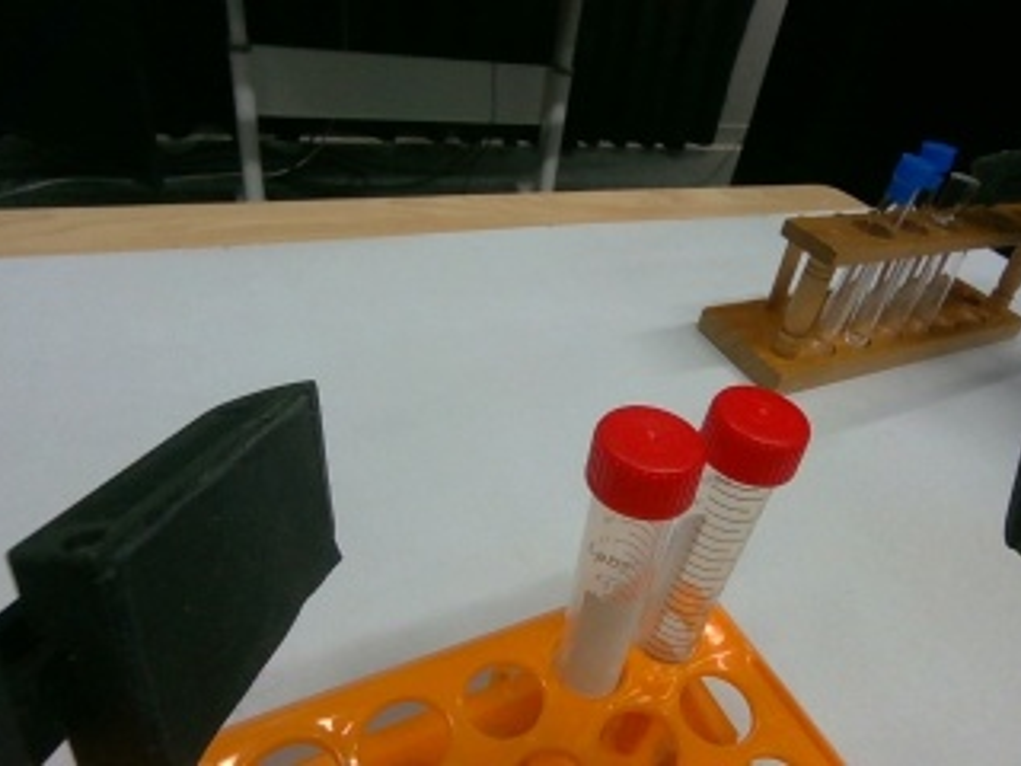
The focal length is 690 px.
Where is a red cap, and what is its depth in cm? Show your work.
Position in the image: (646, 454)
Edges: (590, 449), (696, 475)
Size in the image = √((696 - 590)² + (475 - 449)²) = 109 px
Physical size ≈ 1.9 cm
Distance = focal length × physical size / size in the image = 690 × 1.9 / 109 = 12.0 cm
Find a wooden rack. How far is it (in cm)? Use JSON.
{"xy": [764, 333], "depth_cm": 38.2}
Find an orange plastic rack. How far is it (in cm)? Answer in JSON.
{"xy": [470, 706], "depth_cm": 15.3}
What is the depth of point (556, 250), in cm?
44.8
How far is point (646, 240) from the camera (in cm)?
48.8
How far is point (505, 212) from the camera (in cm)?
52.7
